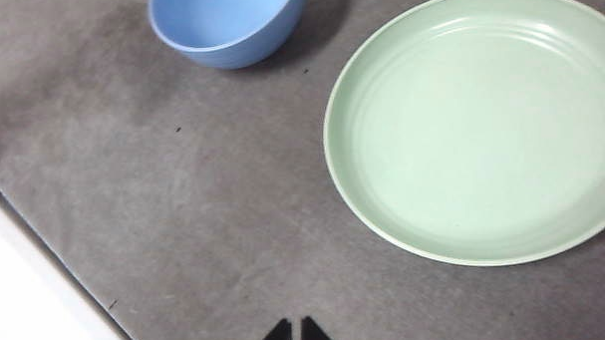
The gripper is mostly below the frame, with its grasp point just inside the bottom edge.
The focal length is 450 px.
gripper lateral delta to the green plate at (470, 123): 12cm right
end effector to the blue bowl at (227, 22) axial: 35cm
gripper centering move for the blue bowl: 6cm left; 10cm up
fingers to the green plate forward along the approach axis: 21cm
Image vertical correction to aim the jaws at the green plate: up
